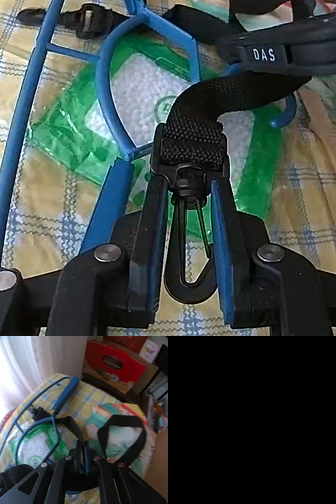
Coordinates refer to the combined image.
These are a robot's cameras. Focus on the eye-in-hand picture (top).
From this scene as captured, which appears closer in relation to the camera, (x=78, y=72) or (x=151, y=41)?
(x=78, y=72)

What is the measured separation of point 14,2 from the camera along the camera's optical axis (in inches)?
8.37

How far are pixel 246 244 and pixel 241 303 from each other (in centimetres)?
1.9

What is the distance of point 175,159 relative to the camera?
12.9cm

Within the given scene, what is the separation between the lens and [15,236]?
15.0 cm

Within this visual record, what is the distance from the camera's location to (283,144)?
239 millimetres

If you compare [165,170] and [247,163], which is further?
[247,163]

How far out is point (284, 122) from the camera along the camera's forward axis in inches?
9.07

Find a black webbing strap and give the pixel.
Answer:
(234,91)

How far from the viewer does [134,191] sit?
177mm

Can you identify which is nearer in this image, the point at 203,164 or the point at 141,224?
the point at 141,224

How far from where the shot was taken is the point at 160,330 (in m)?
0.154

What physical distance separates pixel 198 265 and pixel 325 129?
166mm

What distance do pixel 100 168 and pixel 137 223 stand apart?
0.086m

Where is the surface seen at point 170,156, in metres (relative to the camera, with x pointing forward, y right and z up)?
(0.129, 0.001, 0.004)

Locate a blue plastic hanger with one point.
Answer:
[25,99]

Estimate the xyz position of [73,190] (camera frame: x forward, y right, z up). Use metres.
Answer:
(0.172, -0.048, -0.012)

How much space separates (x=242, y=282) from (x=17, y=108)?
137 mm

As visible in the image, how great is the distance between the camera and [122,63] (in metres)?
0.210
